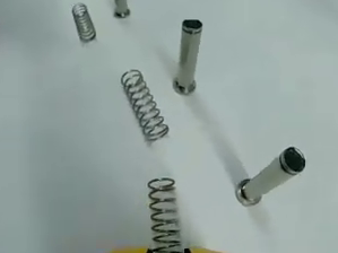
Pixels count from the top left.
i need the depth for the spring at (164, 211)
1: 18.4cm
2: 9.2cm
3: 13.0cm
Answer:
3
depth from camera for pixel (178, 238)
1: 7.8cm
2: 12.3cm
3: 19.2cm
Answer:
2
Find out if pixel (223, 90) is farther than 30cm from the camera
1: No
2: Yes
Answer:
1
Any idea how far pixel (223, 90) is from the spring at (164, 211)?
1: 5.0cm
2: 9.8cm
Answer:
2
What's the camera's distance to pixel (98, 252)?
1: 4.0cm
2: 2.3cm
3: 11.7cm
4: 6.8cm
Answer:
3
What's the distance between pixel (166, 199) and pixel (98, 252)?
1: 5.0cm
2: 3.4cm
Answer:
1
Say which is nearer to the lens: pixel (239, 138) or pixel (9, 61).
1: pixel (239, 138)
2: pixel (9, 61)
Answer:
1
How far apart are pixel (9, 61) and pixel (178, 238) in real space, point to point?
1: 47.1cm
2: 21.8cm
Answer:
2
